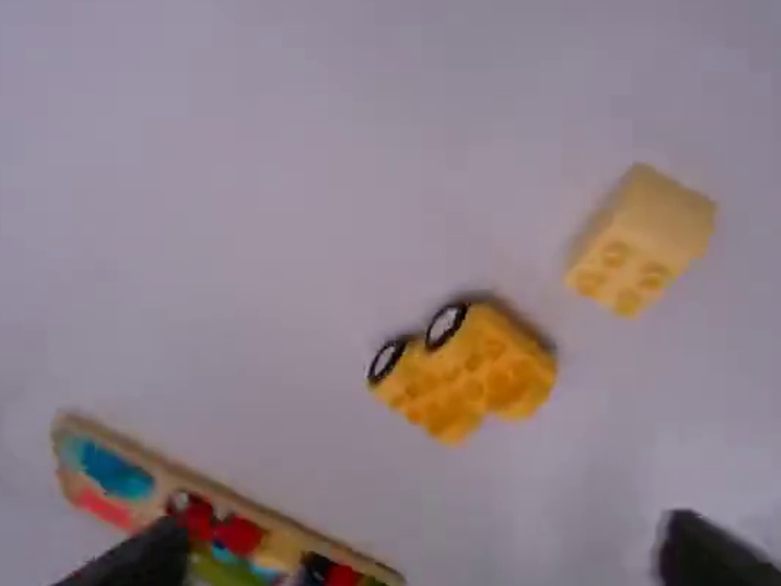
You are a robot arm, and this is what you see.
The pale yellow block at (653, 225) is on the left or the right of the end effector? I'm going with right.
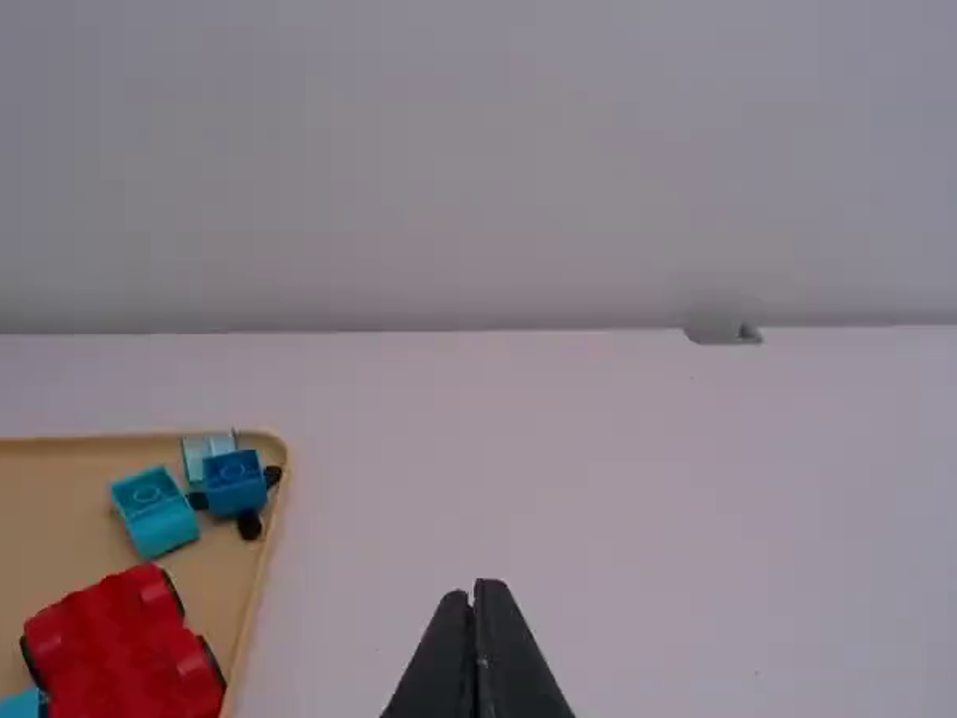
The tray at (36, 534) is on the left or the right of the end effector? I'm going with left.
